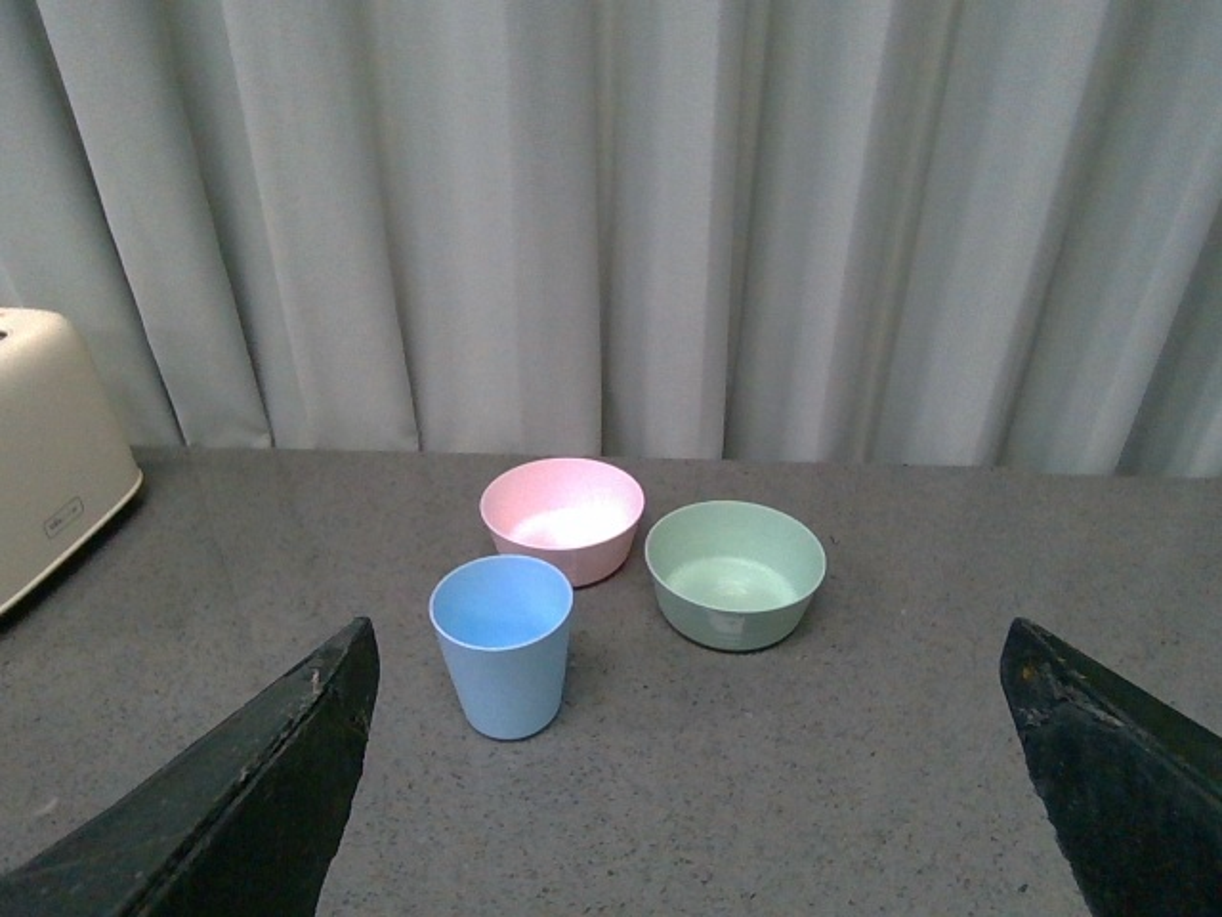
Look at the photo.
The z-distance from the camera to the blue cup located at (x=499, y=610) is 18 inches.
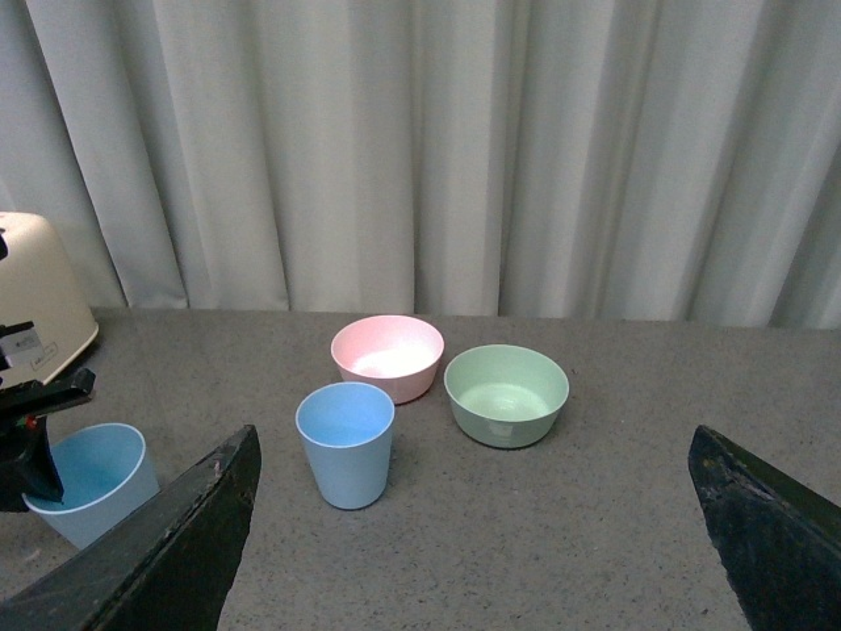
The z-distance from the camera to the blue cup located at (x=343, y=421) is 18 inches.
